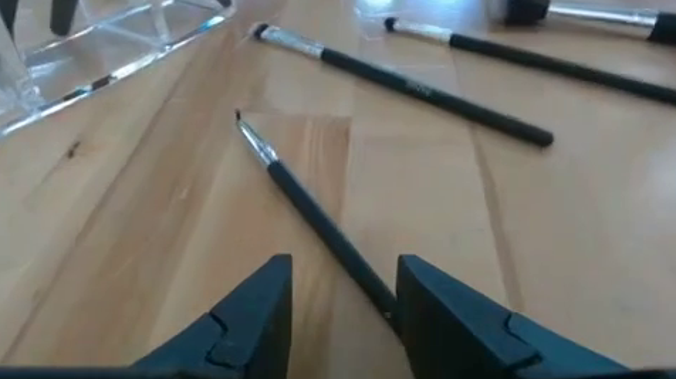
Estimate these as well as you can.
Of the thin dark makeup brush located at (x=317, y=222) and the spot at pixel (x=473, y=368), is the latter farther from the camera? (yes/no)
No
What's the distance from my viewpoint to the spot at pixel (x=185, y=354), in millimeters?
Estimated at 60 mm.
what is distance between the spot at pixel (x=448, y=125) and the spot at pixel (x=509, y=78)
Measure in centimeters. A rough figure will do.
Looks like 5 cm.
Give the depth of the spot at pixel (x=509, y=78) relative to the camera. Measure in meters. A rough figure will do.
About 0.20 m.
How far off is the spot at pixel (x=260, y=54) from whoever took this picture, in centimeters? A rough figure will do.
The camera is 22 cm from the spot at pixel (x=260, y=54).
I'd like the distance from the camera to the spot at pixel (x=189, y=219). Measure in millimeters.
It's 139 mm away.
